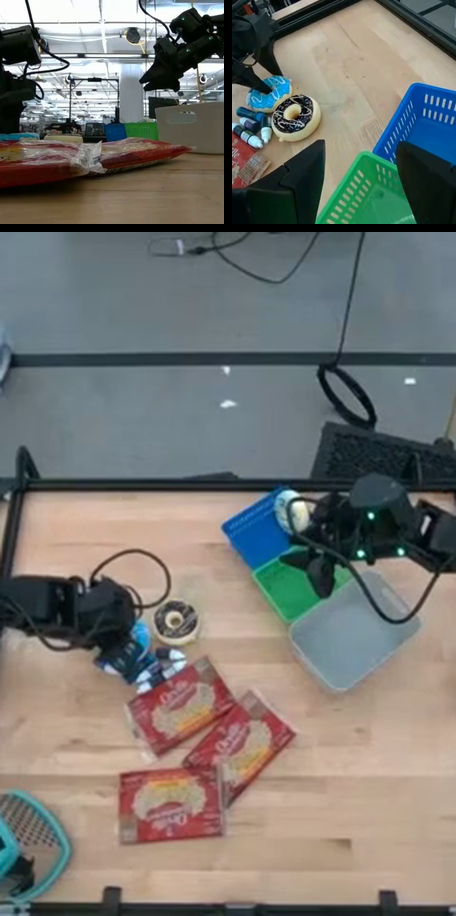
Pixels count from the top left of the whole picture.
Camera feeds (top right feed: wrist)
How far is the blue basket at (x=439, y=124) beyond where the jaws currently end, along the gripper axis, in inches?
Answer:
approx. 5.8 inches
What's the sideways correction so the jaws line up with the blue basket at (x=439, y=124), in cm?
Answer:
12.1 centimetres right
